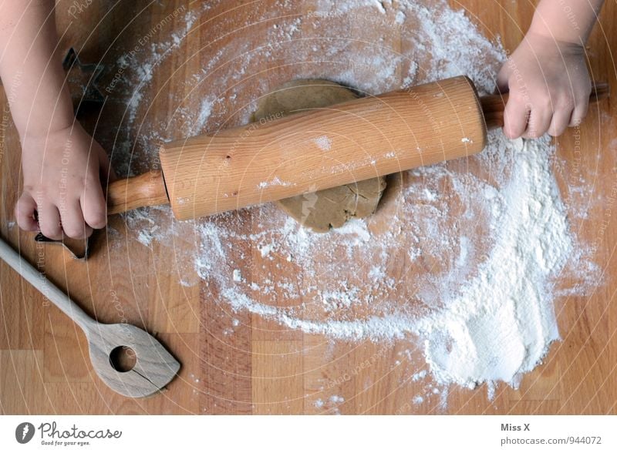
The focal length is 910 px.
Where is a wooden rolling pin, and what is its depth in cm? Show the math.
Location: (315, 149)
Endpoints: (107, 199), (605, 84)
Apparent size = √((605 − 107)² + (199 − 84)²) = 511 px
Actual size ≈ 37.6 cm
Depth = focal length × actual size / apparent size = 910 × 37.6 / 511 = 67.0 cm
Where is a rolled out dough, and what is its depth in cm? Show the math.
Location: (325, 199)
Endpoints: (293, 81), (342, 224)
Apparent size = √((342 − 293)² + (224 − 81)²) = 151 px
Actual size ≈ 12.0 cm
Depth = focal length × actual size / apparent size = 910 × 12.0 / 151 = 72.3 cm
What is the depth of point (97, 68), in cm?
74.2
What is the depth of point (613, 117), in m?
0.74
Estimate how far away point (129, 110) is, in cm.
73.9
